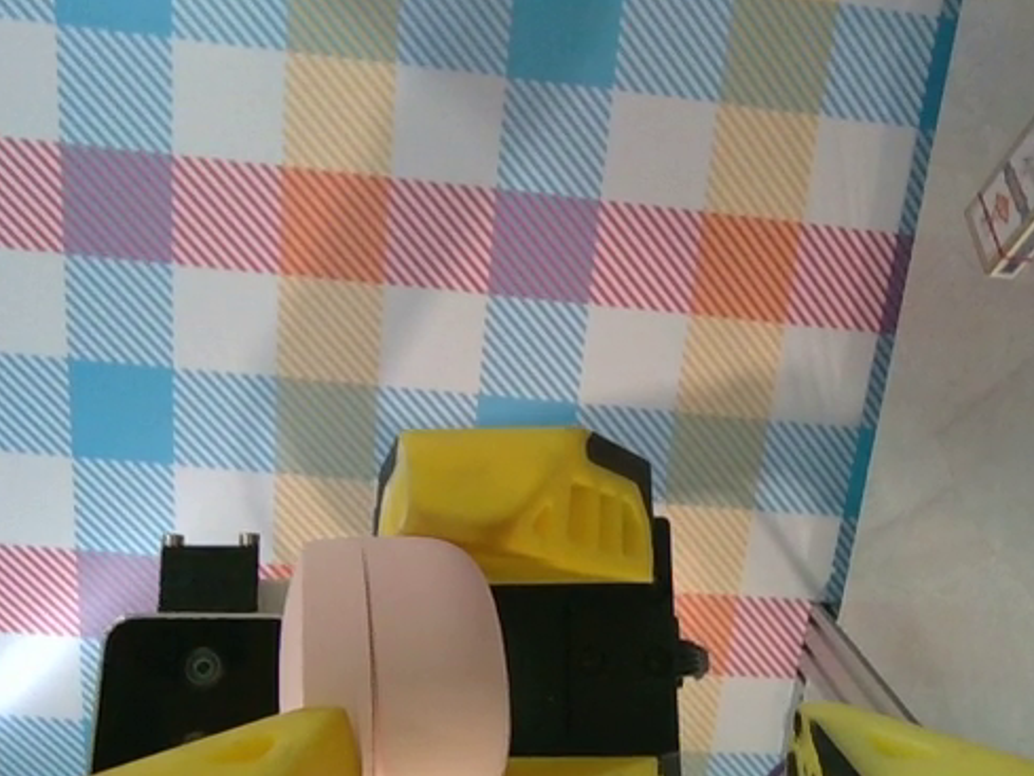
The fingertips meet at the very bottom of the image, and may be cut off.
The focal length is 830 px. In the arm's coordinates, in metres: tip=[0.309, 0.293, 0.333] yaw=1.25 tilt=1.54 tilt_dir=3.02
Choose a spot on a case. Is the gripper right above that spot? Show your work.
Case: pixel (407, 694)
Spot straight below the gripper: (568, 745)
Error right in the picture ~ -0.002 m
Error up in the picture ~ 0.006 m
Picture right, in the arm's axes = (cos(yaw), sin(yaw)) = (cos(1.25), sin(1.25)) = (0.315, 0.949)
Picture up, in the arm's axes = (-sin(yaw), cos(yaw)) = (-0.949, 0.315)
Move = error right * picture right + error up * picture up = -0.002 * (0.315, 0.949) + 0.006 * (-0.949, 0.315) = (-0.006, 0.000) m
Goal = tip + move = (0.309, 0.293) + (-0.006, 0.000) = (0.303, 0.293) m
Length of the move = sqrt((-0.006)**2 + 0.000**2) = 0.006 m
Lined up (within 0.02 m)? 0.006 < 0.02, so yes
